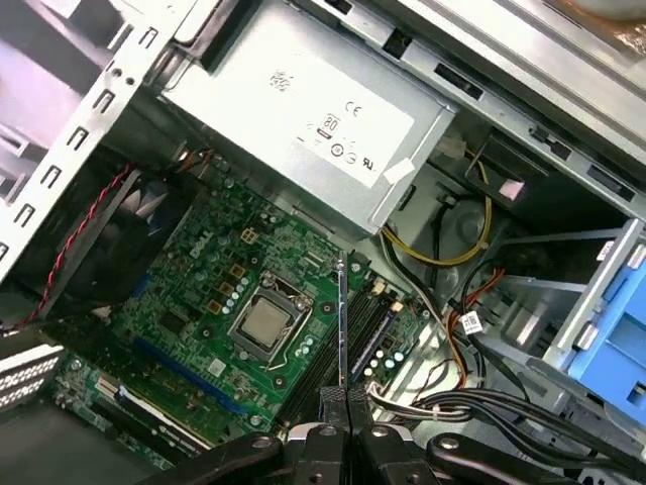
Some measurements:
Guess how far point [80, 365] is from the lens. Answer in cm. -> 34.0 centimetres
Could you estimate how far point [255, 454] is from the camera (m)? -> 0.096 metres
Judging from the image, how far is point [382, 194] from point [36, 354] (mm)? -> 278 millimetres
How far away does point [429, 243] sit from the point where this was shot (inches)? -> 14.0 inches
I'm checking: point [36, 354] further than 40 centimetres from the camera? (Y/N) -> N
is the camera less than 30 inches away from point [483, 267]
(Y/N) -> Y
